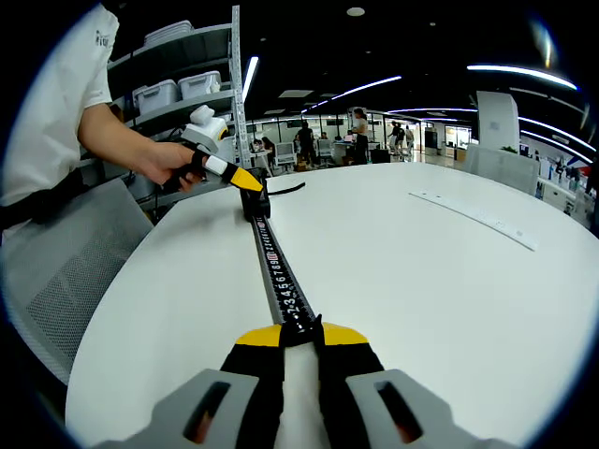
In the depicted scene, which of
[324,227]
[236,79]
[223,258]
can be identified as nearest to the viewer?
[223,258]

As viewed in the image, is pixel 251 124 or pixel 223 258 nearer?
pixel 223 258

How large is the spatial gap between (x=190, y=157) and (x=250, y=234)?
165mm

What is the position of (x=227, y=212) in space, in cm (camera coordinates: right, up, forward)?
(-15.2, 3.7, 38.3)

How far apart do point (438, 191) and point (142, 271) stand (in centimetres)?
60.5

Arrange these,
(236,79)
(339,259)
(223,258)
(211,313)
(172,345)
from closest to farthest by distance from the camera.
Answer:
(172,345) → (211,313) → (339,259) → (223,258) → (236,79)

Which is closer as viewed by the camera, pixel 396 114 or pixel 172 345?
pixel 172 345

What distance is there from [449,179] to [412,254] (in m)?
0.539

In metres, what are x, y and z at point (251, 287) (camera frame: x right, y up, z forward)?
(-0.047, -0.052, 0.173)

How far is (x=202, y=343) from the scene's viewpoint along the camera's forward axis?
0.115m

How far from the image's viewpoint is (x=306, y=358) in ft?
0.342

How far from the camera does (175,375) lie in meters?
0.086

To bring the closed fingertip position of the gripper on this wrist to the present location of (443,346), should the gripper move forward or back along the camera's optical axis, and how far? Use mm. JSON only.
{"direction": "back", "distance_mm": 36}

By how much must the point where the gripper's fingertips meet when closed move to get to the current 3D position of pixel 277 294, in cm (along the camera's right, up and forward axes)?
(-2.3, 1.4, 2.0)

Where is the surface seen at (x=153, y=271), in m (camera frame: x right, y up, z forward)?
(-0.198, -0.054, 0.204)

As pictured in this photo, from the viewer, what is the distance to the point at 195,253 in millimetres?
241

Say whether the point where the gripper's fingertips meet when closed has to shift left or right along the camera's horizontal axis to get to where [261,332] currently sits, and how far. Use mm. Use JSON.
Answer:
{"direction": "left", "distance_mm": 25}

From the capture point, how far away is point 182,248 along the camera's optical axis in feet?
0.848

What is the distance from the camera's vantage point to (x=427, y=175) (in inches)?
22.32

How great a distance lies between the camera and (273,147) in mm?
4242

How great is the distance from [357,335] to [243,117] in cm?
116.6

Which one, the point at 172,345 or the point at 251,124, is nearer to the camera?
the point at 172,345

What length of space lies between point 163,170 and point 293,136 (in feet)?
19.193

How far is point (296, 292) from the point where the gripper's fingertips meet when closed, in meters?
0.026

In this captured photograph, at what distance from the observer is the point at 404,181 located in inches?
19.62

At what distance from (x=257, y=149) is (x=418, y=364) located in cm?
481.3

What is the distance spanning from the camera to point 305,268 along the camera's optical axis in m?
0.191
